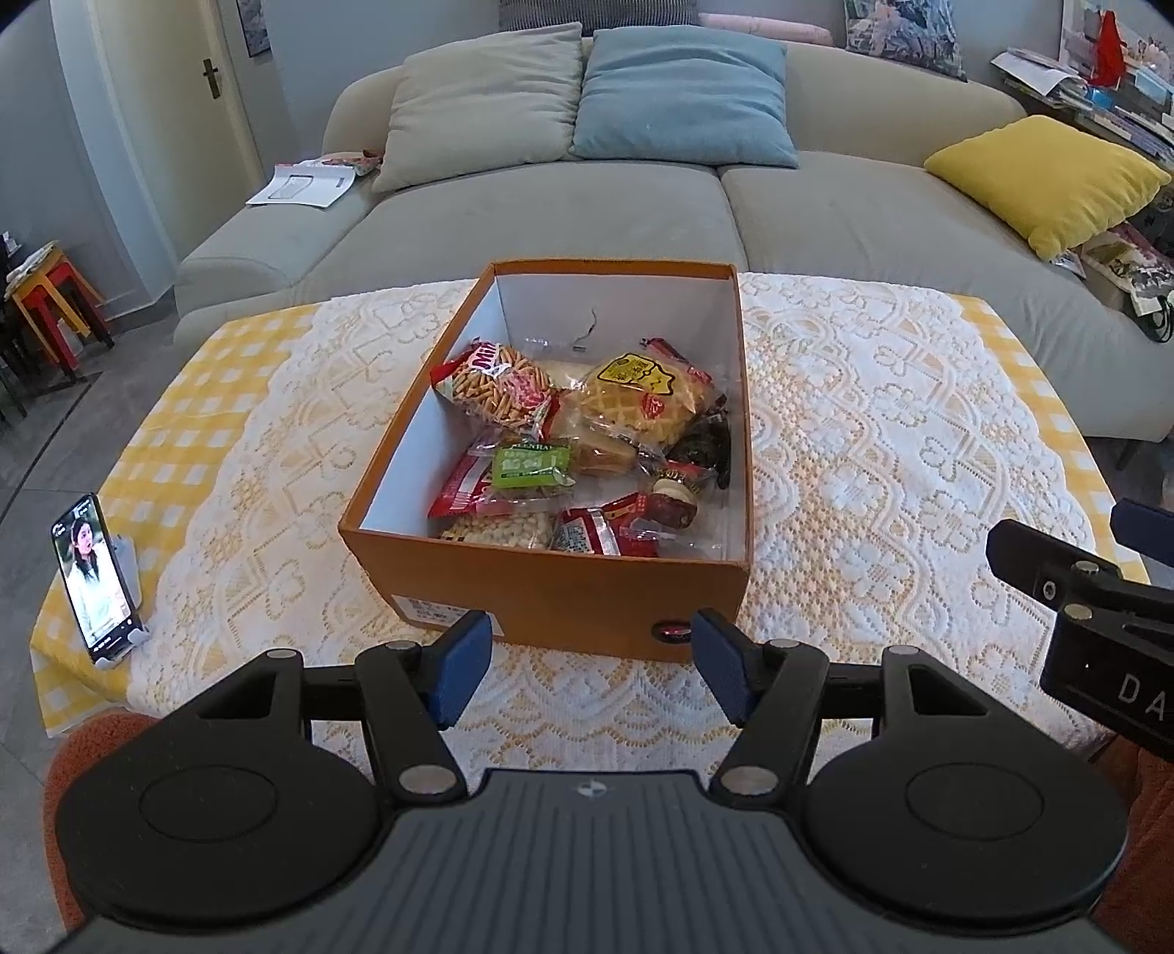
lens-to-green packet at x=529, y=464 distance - 13.7 in
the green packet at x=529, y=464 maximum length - 2.0 in
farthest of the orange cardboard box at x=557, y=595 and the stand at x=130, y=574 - The stand
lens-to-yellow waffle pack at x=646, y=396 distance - 15.1 in
